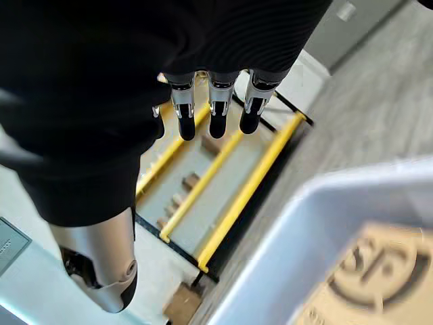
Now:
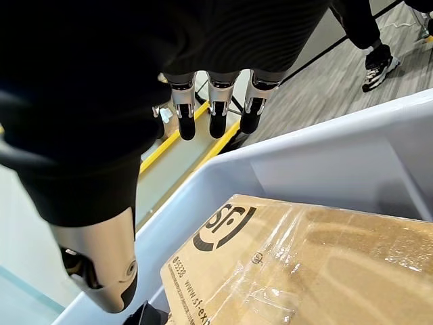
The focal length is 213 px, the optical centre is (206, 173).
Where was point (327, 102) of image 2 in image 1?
[401, 81]
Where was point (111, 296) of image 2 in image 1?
on the gripper
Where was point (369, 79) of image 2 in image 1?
out of view
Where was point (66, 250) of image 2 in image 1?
on the gripper
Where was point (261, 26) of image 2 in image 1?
on the gripper
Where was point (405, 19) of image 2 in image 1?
out of view
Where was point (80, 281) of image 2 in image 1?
on the gripper
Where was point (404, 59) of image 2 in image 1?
out of view
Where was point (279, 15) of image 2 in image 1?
on the gripper
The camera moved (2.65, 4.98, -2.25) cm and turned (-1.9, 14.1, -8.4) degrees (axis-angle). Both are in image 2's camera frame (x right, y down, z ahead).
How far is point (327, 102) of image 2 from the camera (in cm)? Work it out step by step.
In image 1: (401, 81)
Lens distortion: small
With the camera's turn undone = (401, 81) rotated by (1.9, -14.1, 8.4) degrees = (332, 110)
Shift in y = 110 − 102 = 8 px, too small to triangulate
Estimated depth ≈ 126.2 cm
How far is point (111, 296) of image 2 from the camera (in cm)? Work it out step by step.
In image 1: it moves with the camera, so can't triangulate
Estimated depth ≈ 8.6 cm
